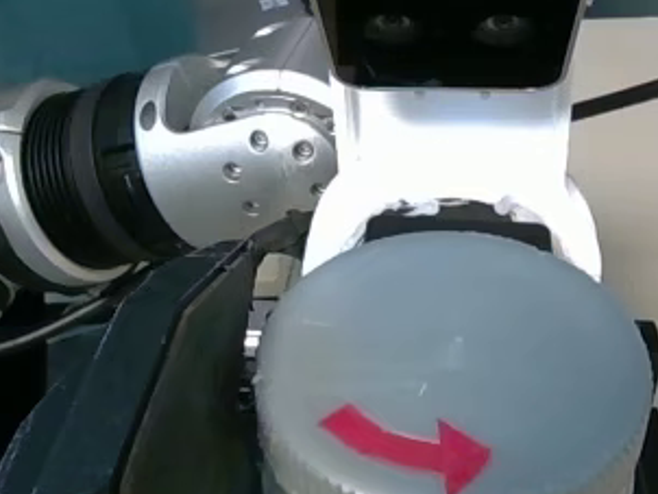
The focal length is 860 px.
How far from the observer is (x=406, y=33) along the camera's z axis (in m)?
0.135

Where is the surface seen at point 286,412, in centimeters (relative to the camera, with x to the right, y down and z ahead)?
(-0.5, 2.0, 10.4)

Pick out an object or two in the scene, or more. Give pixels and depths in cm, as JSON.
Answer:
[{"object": "red arrow", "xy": [408, 447], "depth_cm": 9.9}, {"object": "cap", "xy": [454, 381], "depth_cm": 10.5}]

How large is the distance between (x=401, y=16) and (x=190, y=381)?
0.065 meters

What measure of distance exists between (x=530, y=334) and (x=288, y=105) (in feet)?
0.435

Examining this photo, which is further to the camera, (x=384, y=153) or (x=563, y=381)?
(x=384, y=153)

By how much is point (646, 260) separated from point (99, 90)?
0.911 feet

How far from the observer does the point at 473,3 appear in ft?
0.414

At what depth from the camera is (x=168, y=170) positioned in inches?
9.24

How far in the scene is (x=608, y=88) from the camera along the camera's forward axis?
0.546 metres

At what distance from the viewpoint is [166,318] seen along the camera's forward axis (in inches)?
4.00

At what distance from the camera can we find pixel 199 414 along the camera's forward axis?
103 mm

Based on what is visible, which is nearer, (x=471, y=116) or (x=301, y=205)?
(x=471, y=116)

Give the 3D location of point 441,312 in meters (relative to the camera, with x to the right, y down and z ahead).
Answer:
(0.015, 0.009, 0.115)

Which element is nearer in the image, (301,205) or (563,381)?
(563,381)

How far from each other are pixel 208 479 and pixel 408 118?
86 millimetres

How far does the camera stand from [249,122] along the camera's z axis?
8.89 inches

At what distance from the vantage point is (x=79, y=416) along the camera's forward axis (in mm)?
88
